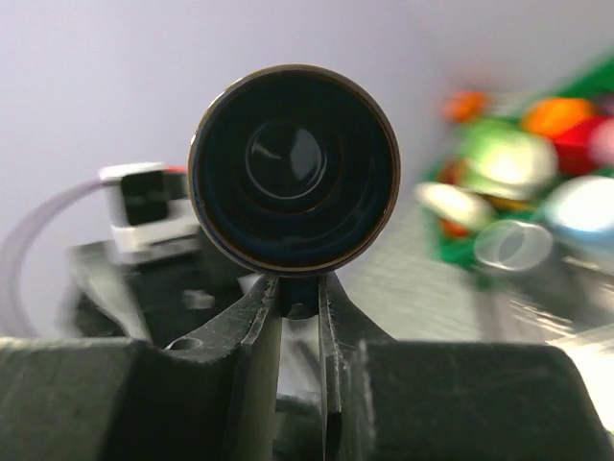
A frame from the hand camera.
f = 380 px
Who's closer to the camera, point (x=383, y=254) or point (x=554, y=442)? point (x=554, y=442)
does point (x=270, y=218) sit further than 13 inches away from the lens No
Could you estimate how far point (x=580, y=193) is from the camera (inches)? 17.4
Point (x=162, y=172) closer than point (x=118, y=155)? Yes
How far into the scene is point (x=25, y=267), counting from the camera (inches)? 26.2
